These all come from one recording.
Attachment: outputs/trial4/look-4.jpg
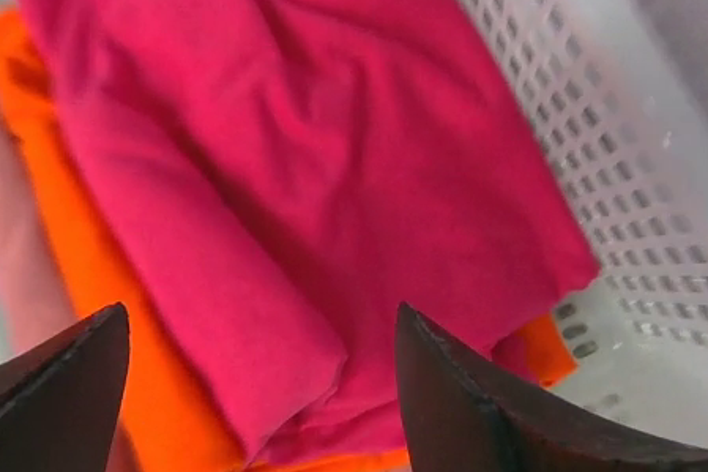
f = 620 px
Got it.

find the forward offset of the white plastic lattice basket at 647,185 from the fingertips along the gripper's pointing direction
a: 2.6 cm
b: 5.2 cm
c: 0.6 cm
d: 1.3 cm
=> b
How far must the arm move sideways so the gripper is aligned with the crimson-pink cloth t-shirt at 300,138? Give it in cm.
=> Right: 1.1 cm
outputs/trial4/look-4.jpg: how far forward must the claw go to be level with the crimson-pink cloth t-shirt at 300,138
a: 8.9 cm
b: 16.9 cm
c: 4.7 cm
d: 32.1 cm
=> a
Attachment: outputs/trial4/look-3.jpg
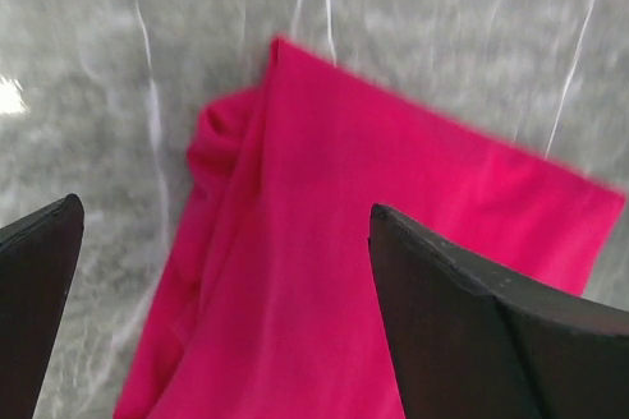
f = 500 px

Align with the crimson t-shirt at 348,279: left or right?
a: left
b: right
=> b
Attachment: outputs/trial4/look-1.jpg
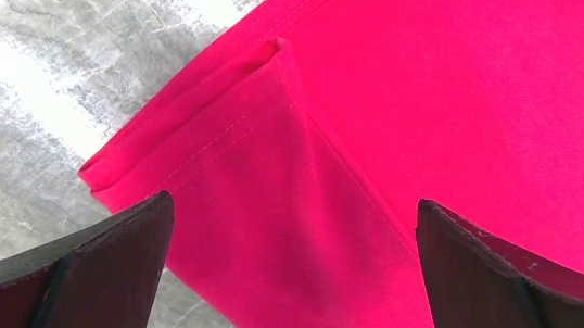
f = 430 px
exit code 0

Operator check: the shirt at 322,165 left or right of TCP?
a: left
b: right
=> b
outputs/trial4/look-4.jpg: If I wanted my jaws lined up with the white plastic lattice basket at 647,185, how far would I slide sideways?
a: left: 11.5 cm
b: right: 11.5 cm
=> b
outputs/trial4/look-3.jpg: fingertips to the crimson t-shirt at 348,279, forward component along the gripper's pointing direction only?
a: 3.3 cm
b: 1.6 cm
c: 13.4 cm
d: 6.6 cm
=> a
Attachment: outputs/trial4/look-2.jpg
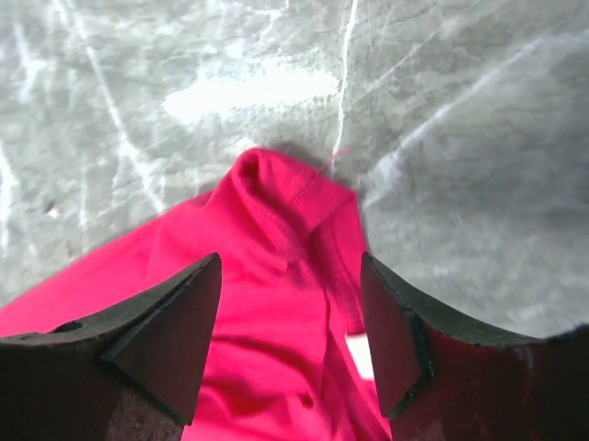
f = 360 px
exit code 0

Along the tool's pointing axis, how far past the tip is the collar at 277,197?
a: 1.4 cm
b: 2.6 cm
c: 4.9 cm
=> c
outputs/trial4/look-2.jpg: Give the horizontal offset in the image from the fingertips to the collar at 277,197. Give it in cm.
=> Left: 0.8 cm
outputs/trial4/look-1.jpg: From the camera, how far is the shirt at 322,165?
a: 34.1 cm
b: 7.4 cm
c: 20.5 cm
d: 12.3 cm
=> c
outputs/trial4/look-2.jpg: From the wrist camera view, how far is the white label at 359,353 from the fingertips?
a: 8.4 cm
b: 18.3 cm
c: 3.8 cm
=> a
